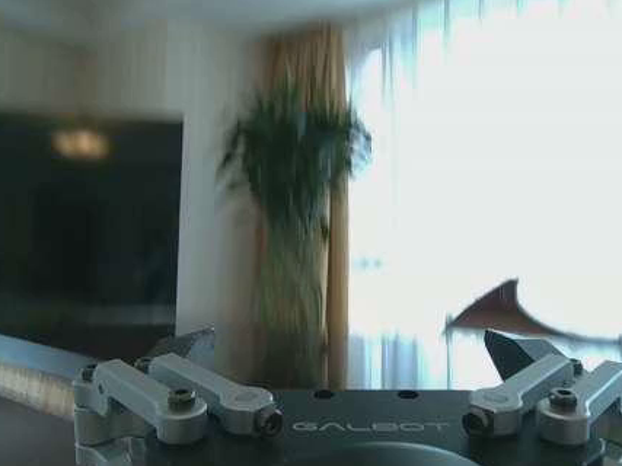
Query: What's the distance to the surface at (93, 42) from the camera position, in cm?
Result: 336.3 centimetres
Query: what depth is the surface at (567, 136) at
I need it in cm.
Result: 238.3 centimetres
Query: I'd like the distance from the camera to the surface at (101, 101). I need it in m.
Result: 3.273 metres
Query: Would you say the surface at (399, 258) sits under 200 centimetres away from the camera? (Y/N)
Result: N
